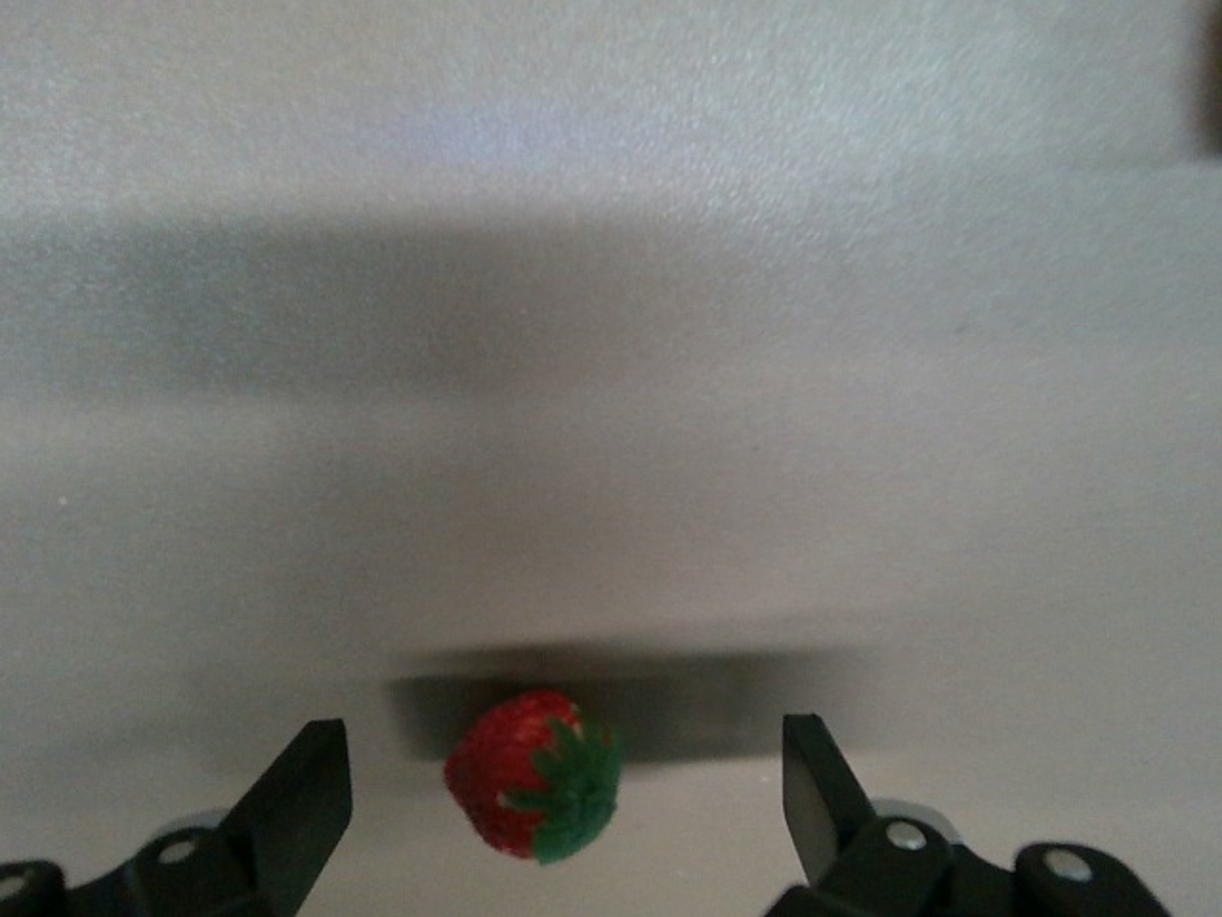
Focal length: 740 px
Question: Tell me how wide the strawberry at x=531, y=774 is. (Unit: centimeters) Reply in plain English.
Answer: A grasp on the strawberry at x=531, y=774 requires a jaw opening of about 3.2 cm.

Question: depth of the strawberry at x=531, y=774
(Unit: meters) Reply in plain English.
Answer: The camera sees the strawberry at x=531, y=774 at a depth of 0.141 m.

